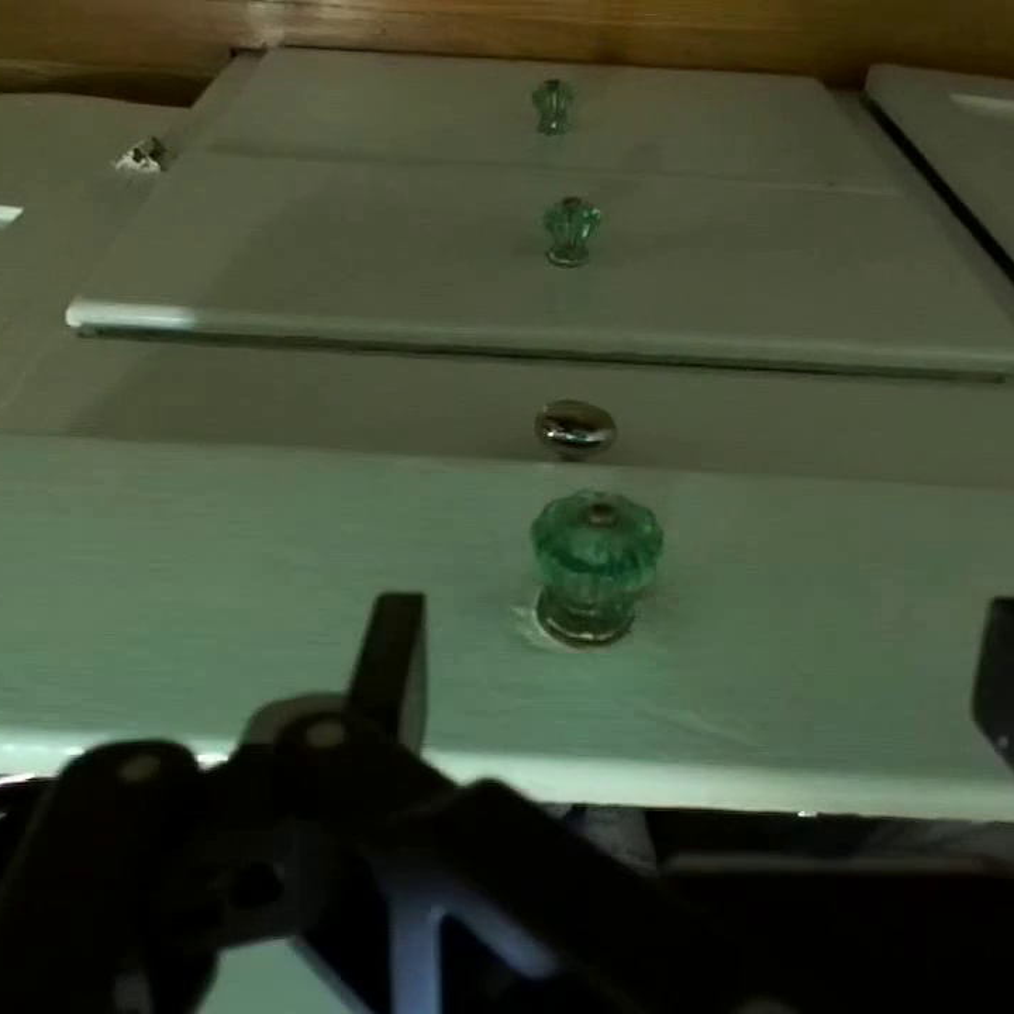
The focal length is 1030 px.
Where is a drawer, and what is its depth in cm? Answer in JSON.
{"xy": [382, 107], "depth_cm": 72.3}
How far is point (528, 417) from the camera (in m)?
0.437
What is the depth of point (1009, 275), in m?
0.595
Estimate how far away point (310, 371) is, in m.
0.455
